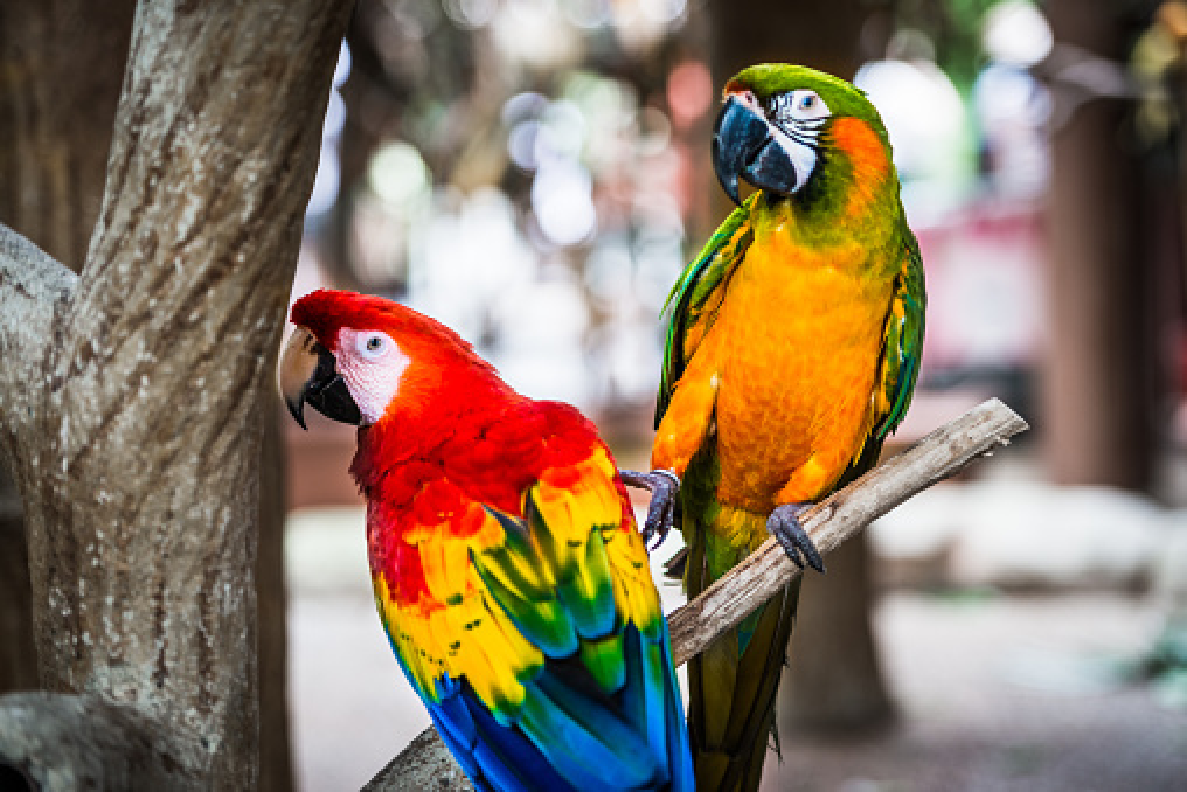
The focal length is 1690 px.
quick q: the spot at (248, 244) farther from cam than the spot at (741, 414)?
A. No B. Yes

A

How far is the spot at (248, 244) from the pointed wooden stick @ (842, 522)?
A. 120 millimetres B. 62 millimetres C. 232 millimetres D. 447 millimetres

D

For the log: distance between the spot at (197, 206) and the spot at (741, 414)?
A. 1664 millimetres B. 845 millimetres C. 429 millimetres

C

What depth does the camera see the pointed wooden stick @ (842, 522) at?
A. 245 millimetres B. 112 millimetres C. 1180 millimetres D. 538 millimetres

C

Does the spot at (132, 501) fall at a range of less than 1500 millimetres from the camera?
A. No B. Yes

B

